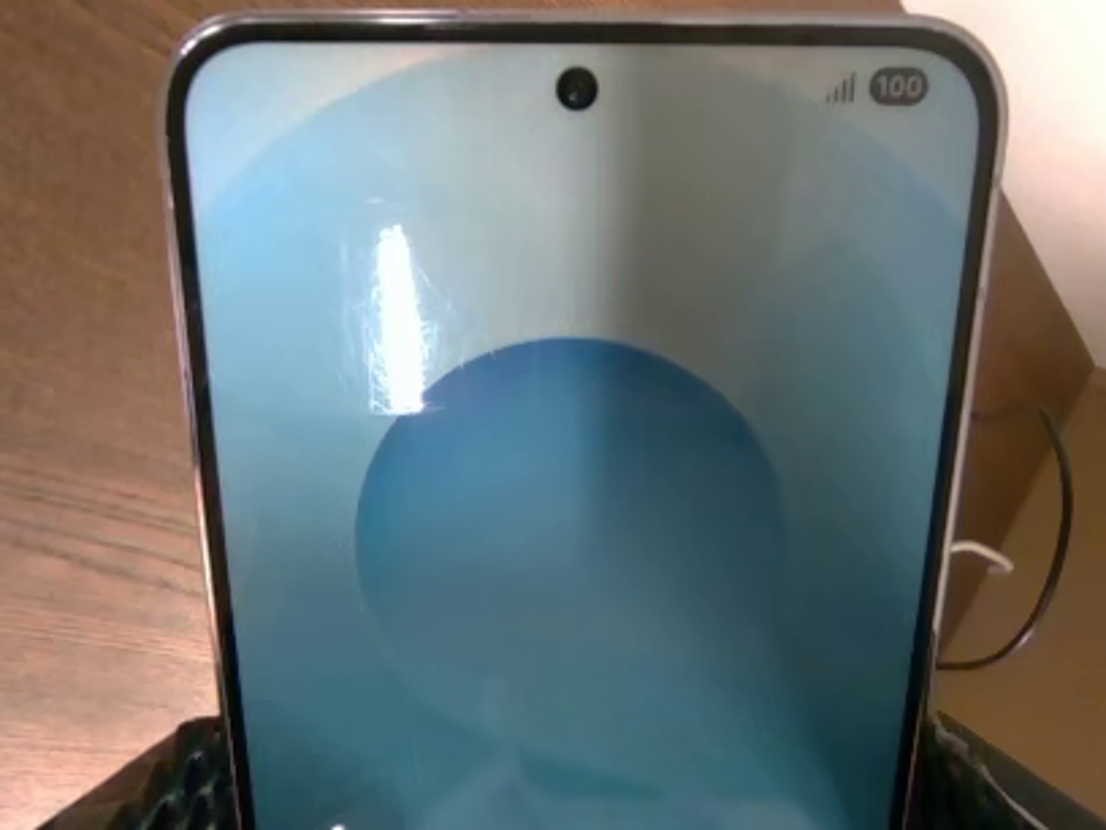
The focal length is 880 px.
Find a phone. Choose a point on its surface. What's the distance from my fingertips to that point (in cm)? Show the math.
Where the fingertips would meet: pixel (567, 762), depth: about 9.5 cm
Phone: pixel (584, 245), depth: about 7.7 cm
Forward = object depth - fingertip depth = 7.7 - 9.5 = -1.8 cm
Right of the fingertips: about 0.2 cm
Down from the fingertips: about -5.2 cm
Distance = sqrt(forward^2 + right^2 + down^2) = sqrt((-1.8)^2 + 0.2^2 + (-5.2)^2) = 5.5 cm
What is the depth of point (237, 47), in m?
0.073
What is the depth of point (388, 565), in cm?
8.4
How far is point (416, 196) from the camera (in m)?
0.076
